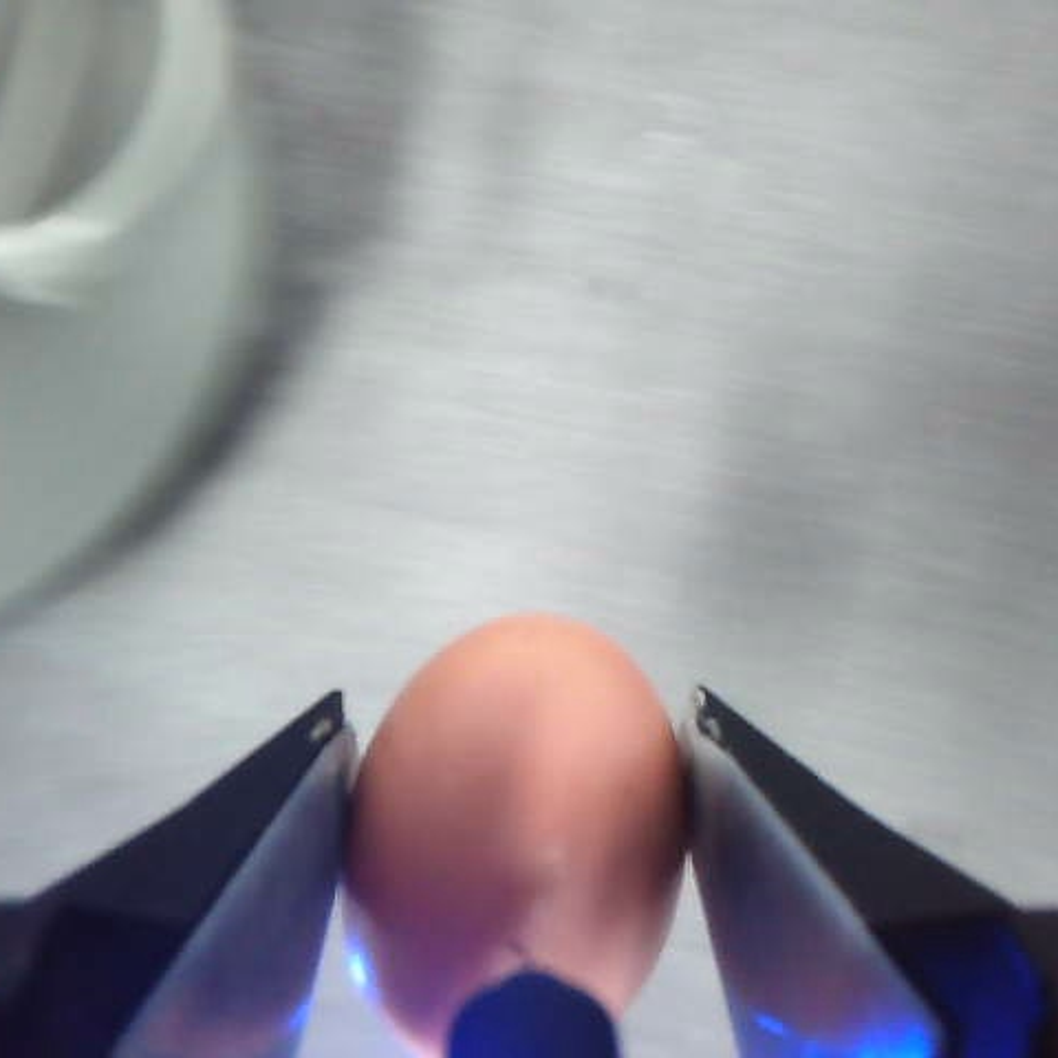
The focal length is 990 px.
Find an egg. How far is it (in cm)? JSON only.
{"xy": [516, 827], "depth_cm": 10.5}
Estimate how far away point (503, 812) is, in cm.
10.5
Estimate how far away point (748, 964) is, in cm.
10.4
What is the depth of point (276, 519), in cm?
29.1
